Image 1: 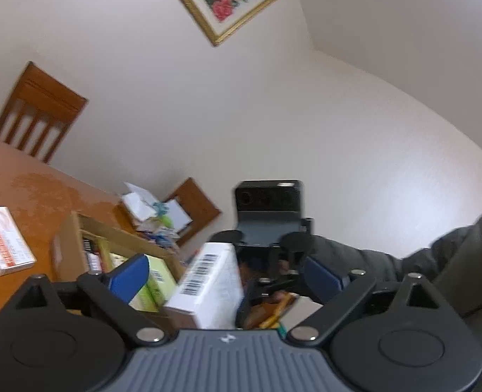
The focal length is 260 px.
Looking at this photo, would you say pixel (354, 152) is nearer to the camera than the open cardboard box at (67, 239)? no
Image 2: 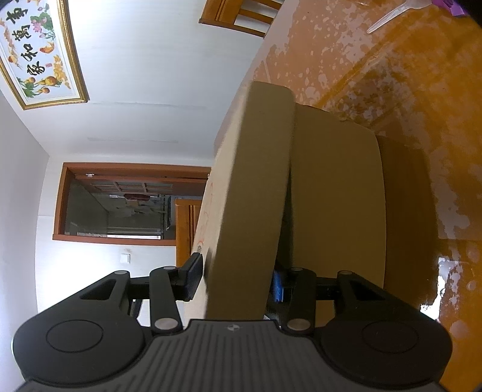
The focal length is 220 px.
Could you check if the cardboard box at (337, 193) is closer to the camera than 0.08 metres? no
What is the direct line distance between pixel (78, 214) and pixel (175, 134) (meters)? 1.93 metres
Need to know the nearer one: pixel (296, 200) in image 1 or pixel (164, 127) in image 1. pixel (296, 200) in image 1
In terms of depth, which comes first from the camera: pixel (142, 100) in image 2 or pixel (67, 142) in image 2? pixel (142, 100) in image 2
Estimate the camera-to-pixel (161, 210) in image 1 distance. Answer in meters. 0.97 metres
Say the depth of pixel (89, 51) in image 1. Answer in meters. 0.94 metres
